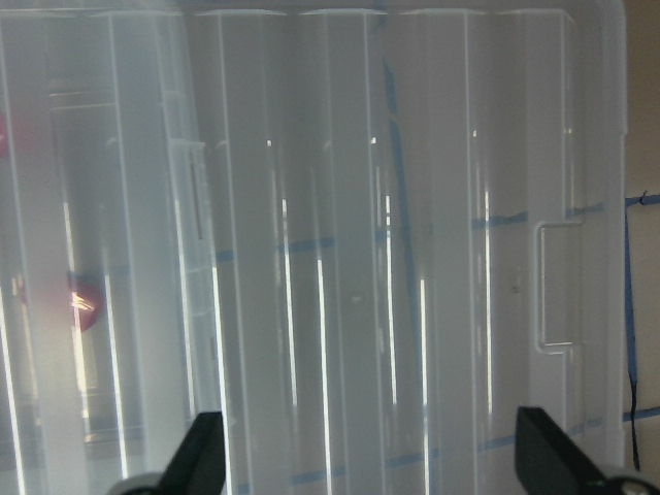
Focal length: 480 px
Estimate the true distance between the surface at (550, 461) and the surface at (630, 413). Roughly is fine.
Looks like 49cm.
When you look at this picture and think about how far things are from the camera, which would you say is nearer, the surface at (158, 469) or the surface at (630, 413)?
The surface at (158, 469) is closest.
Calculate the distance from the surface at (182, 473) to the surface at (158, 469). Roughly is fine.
Just about 20cm.
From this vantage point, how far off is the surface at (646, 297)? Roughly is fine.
Close to 51cm.
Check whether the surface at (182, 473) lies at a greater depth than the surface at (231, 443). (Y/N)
N
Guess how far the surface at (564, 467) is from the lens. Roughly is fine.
11cm, roughly.
